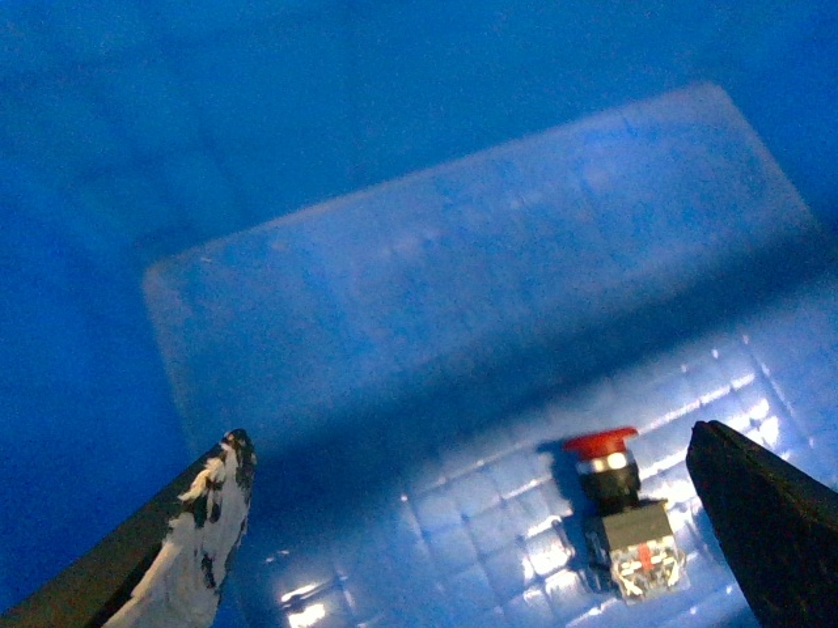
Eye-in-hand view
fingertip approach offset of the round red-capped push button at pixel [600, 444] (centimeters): 11.4
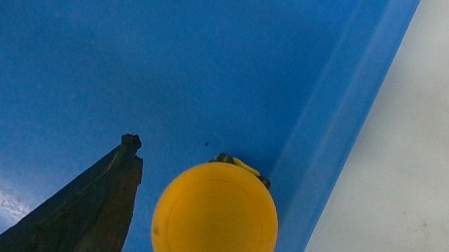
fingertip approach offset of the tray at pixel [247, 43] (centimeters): 11.8
